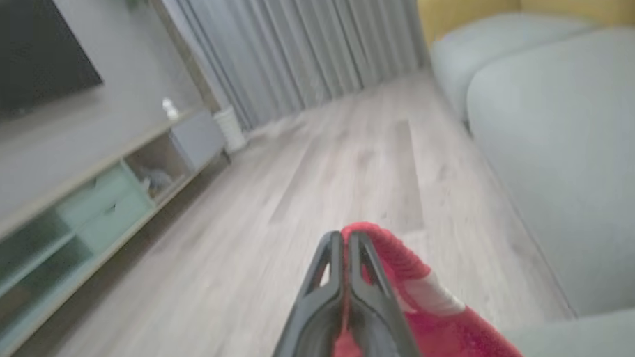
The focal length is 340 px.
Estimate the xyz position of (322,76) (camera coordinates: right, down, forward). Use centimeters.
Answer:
(6.0, -101.6, 353.3)

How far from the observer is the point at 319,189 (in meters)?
1.774

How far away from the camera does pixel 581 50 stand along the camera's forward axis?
3.160 feet

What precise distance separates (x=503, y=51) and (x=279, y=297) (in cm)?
125.3

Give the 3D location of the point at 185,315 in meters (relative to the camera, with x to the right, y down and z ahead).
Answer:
(-0.491, 0.512, 1.253)

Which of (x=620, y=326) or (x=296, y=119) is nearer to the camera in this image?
(x=620, y=326)

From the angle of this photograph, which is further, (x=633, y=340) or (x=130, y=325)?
(x=130, y=325)

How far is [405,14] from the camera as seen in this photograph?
3.172m

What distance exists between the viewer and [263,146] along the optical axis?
2.992 m

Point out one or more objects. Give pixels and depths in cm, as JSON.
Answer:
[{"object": "wooden floor", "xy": [289, 181], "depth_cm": 202.3}, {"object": "low TV cabinet", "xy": [37, 229], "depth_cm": 160.8}]

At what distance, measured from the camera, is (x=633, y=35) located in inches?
36.89

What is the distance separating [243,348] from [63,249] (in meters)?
1.235

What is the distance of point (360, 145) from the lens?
6.914 ft

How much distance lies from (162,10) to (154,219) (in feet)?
5.369

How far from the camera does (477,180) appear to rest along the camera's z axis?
1265mm

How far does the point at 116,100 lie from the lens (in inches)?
97.40

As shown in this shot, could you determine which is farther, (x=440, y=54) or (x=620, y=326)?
(x=440, y=54)

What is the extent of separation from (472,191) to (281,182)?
3.811ft
